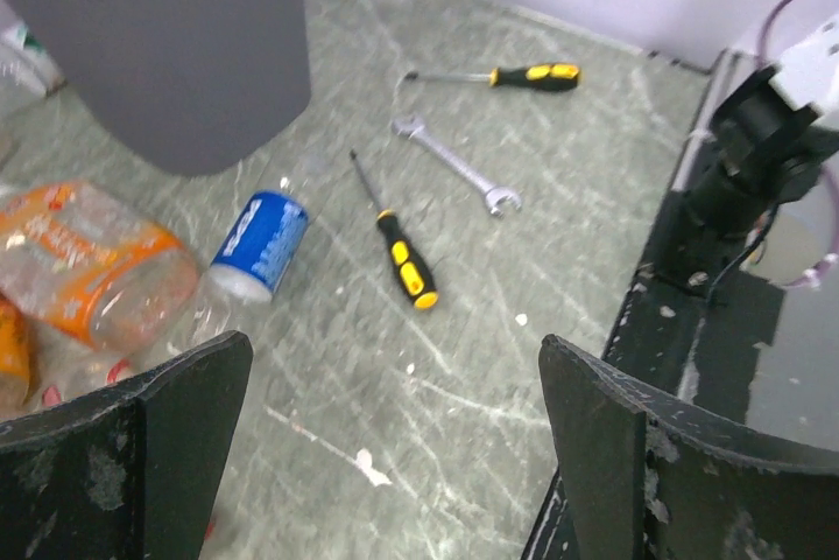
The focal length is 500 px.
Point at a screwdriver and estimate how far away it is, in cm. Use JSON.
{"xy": [413, 273], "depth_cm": 42.1}
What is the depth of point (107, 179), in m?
0.497
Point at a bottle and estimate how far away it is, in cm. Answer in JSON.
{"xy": [90, 267], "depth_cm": 36.5}
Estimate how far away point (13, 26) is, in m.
0.549
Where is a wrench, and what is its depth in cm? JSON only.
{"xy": [406, 125], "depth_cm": 54.6}
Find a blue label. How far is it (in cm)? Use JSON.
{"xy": [261, 242], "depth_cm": 40.0}
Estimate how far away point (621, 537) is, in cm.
9.0
